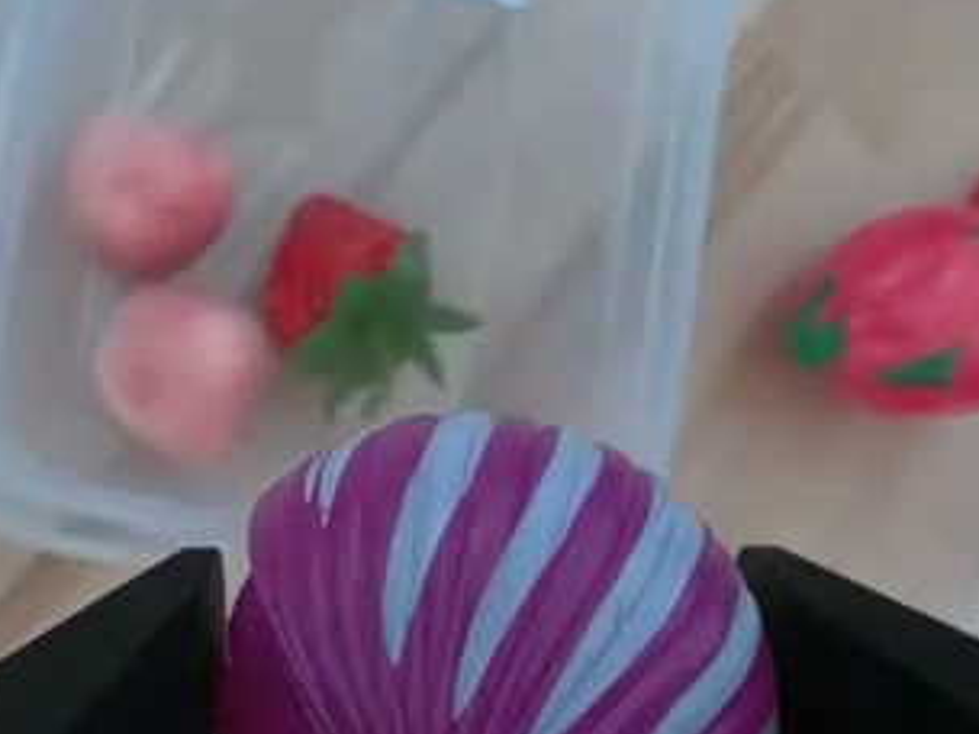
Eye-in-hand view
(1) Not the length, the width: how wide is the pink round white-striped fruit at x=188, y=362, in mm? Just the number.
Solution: 29
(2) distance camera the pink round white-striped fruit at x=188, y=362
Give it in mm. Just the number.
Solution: 183
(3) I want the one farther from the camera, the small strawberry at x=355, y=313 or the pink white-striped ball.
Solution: small strawberry
